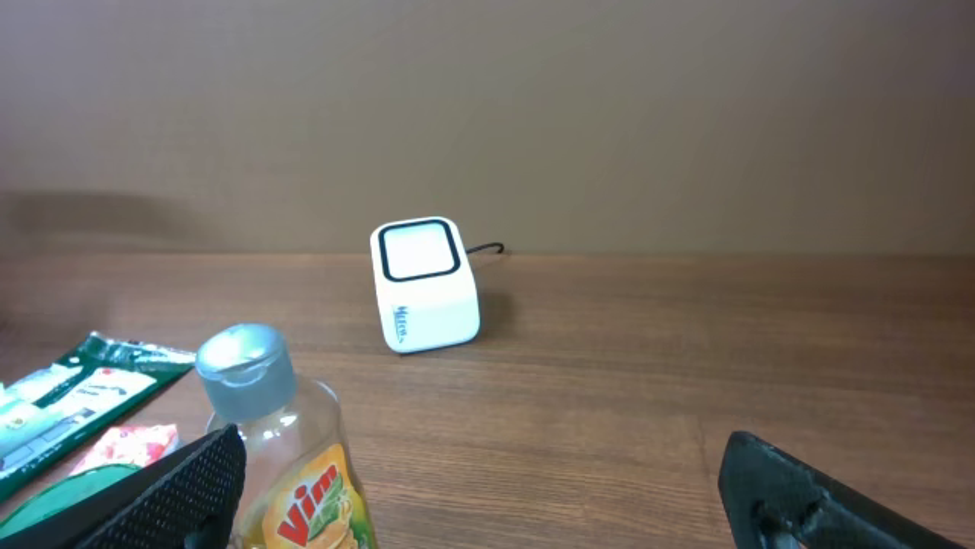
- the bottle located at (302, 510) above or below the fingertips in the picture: below
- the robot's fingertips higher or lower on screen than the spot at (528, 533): higher
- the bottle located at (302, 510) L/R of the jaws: left
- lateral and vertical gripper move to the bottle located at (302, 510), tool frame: left by 0.070 m, then down by 0.091 m
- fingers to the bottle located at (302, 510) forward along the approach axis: 0.063 m
